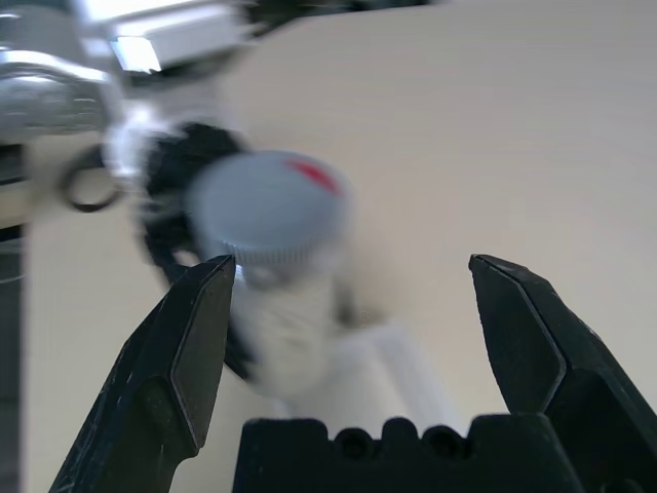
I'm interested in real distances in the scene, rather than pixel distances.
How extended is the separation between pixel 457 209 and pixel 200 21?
1.140 ft

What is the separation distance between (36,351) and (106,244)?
109 millimetres

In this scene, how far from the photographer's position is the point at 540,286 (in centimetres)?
9.6

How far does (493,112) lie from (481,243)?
264 mm

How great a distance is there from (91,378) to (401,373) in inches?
8.99

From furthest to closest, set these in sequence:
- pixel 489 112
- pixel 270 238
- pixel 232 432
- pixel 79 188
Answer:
1. pixel 489 112
2. pixel 79 188
3. pixel 232 432
4. pixel 270 238

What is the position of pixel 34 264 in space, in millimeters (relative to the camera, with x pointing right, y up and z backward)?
(-252, -16, -351)

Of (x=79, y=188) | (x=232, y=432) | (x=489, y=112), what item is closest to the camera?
(x=232, y=432)

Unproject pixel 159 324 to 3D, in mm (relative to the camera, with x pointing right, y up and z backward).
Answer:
(-37, -18, -92)

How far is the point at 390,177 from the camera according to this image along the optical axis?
0.463 meters

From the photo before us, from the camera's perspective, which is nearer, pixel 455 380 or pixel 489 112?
pixel 455 380

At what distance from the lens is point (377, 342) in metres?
0.319

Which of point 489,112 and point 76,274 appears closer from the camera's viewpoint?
point 76,274

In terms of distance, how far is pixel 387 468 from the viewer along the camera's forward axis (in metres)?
0.055

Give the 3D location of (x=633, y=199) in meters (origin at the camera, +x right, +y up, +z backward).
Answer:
(0.364, 0.054, -0.466)

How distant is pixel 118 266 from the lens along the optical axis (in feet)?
1.176

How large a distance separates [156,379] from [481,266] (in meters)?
0.089

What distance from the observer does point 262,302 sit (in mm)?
151

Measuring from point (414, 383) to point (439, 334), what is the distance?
0.055 metres

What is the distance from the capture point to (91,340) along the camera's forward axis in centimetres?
31.1

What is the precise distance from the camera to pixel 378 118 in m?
0.542

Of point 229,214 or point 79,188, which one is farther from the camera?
point 79,188

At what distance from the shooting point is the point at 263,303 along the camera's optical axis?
15.1cm
